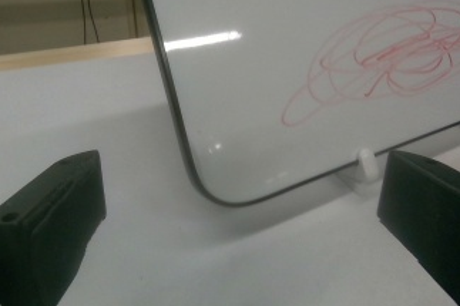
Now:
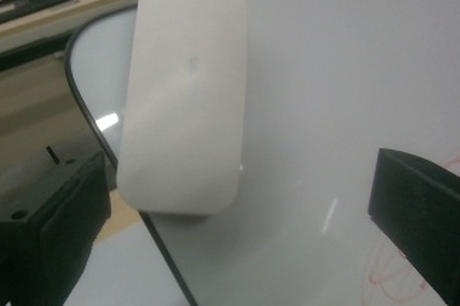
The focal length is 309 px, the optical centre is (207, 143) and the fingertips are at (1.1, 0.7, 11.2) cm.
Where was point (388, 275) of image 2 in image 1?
[338, 68]
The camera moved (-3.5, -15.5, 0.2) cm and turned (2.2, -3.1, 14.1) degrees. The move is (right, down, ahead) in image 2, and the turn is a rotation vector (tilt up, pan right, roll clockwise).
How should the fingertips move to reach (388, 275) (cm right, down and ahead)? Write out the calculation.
In image 1: (338, 68)
Lens distortion: small
Without the rotation = (338, 68) rotated by (-2.2, 3.1, -14.1) degrees = (335, 47)
Parallax in y = 47 − 275 = -228 px
Pixels from centre = 47 − 143 = -96 px
Depth = (focal length × move down − pixels from centre × move ahead) ÷ parallax = (309 × (-15.5) − (-96) × 0.2) ÷ (-228) = (-4789.5 − (-19.2)) ÷ (-228) = -4770.3 ÷ (-228) = 20.9 cm
Right of the camera ≈ 12.3 cm
Down from the camera ≈ 9.1 cm
Offset = (right, down, depth) − fingertips = (12.3, 9.1, 20.9) − (1.1, 0.7, 11.2) = (11.2, 8.4, 9.7) cm
If I closed now, would that point be between the fingertips? no
